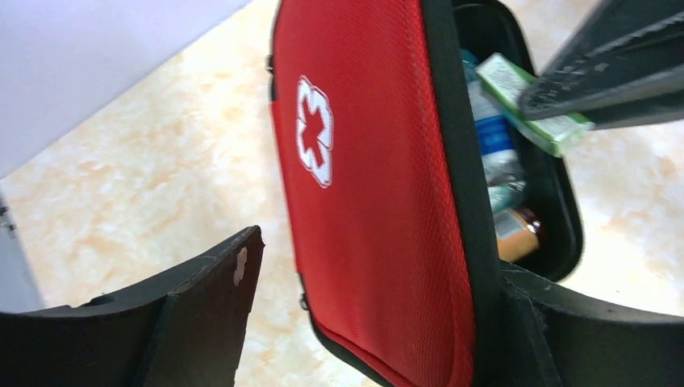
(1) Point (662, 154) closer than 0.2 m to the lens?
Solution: No
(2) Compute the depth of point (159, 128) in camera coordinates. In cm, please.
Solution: 43.6
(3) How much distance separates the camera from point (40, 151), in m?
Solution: 0.461
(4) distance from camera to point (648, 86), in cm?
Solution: 14.5
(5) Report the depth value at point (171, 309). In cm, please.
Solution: 7.5
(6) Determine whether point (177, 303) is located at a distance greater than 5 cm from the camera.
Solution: Yes
